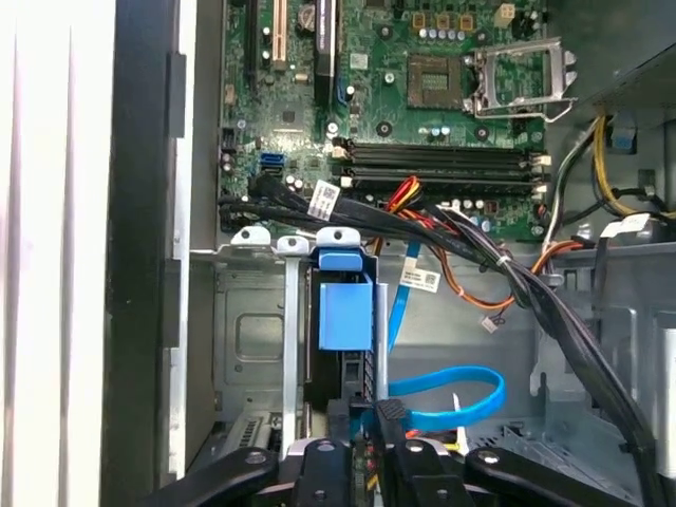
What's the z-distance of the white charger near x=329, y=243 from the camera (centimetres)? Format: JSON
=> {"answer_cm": null}
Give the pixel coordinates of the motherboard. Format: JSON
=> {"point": [423, 94]}
